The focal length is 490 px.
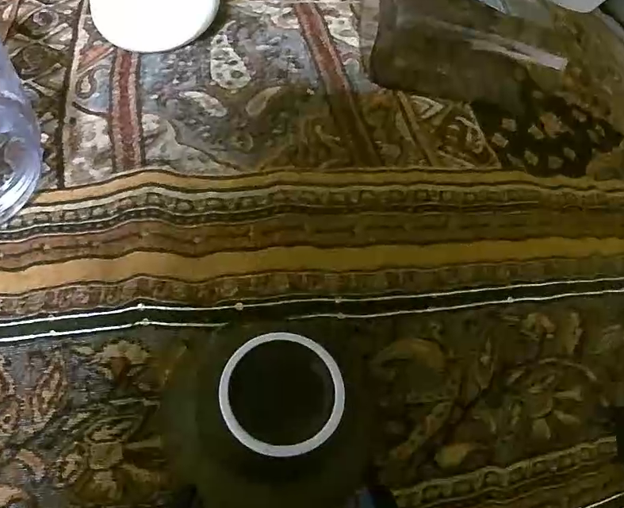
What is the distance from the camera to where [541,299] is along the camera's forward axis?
7.96 inches

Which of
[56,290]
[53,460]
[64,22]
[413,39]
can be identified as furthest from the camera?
[64,22]

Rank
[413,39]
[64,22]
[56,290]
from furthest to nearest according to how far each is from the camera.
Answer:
[64,22]
[413,39]
[56,290]

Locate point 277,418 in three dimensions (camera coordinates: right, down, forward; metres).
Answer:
(-0.008, 0.041, 0.116)

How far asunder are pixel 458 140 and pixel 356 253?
9.2 cm

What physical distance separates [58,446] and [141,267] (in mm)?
75

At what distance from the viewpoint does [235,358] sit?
0.392ft

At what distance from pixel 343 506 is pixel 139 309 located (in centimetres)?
10.4

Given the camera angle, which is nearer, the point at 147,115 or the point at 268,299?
the point at 268,299

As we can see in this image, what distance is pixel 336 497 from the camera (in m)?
0.151

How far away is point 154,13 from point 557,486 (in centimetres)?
27.8

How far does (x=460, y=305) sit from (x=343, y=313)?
1.97 inches

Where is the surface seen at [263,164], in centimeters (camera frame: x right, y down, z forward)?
(-2.1, -4.0, 21.2)

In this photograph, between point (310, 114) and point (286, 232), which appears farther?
point (310, 114)

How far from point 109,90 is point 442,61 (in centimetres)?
16.4

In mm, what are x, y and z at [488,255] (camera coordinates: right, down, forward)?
(79, -2, 208)

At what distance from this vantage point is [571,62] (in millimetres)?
301

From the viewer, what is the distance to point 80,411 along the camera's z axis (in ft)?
0.501

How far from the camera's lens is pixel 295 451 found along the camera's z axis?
0.111 m

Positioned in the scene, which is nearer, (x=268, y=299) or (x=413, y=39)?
(x=268, y=299)

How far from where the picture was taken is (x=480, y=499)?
0.158 metres

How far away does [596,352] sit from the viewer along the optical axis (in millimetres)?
195

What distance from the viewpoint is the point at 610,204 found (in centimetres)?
24.1
